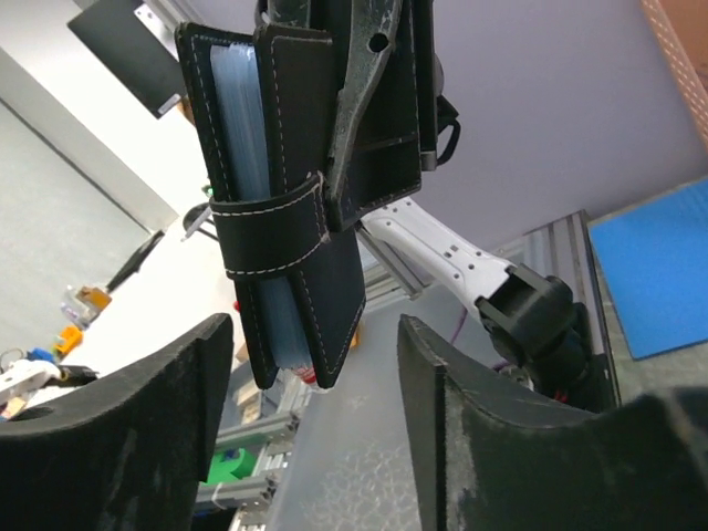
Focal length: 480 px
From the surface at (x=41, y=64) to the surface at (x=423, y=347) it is 347 cm.
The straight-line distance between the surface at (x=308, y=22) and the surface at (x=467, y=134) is 54 cm.
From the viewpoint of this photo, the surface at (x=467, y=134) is 71 cm away.
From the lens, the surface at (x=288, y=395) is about 91 cm away.
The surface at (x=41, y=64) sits 275 cm from the camera.
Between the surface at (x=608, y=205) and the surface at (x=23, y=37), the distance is 333 cm.
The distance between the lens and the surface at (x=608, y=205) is 73 cm.
